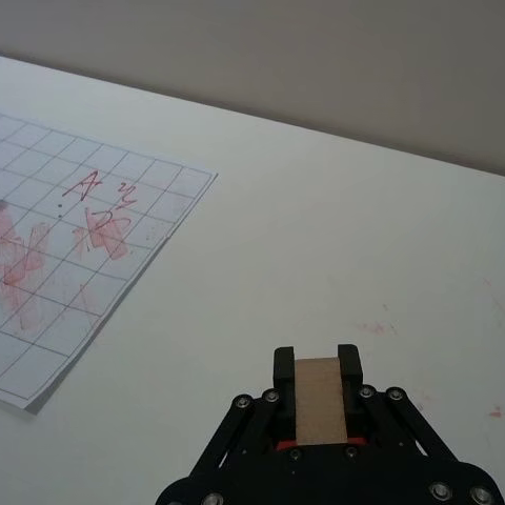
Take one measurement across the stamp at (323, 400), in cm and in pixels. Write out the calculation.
Actual span ≈ 1.7 cm
Opposite edges: (296, 402), (343, 399)
Apparent span = √((343 - 296)² + (402 - 399)²) = 47 px
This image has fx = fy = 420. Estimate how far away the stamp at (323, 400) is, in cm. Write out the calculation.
Depth = focal length · actual span / apparent span = 420 · 1.7 / 47 = 15.2 cm
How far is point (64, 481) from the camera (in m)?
0.20
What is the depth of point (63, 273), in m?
0.27
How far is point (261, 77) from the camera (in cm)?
36.6
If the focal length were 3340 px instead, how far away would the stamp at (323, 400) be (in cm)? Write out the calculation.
Depth = focal length · actual span / apparent span = 3340 · 1.7 / 47 = 120.8 cm
